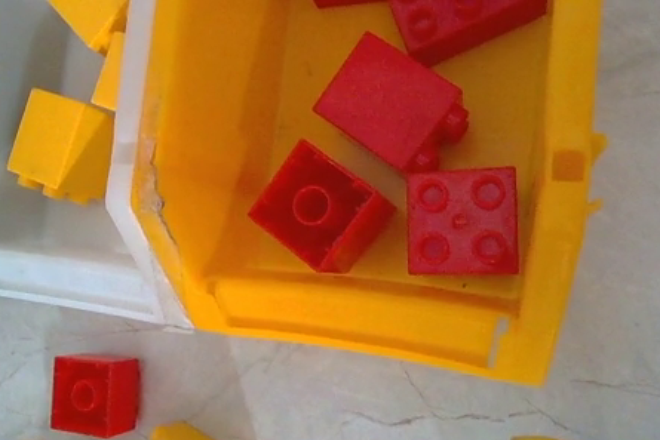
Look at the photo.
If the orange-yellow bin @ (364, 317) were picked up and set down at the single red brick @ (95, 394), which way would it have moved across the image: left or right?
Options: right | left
left
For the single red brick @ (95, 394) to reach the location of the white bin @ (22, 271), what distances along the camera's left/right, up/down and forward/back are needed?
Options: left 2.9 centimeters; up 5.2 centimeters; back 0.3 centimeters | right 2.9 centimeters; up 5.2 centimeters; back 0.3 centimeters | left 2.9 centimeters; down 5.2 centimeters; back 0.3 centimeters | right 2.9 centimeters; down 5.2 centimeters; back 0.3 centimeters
left 2.9 centimeters; up 5.2 centimeters; back 0.3 centimeters
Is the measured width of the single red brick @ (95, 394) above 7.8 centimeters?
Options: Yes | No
No
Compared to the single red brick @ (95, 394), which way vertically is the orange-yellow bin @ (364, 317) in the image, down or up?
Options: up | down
up
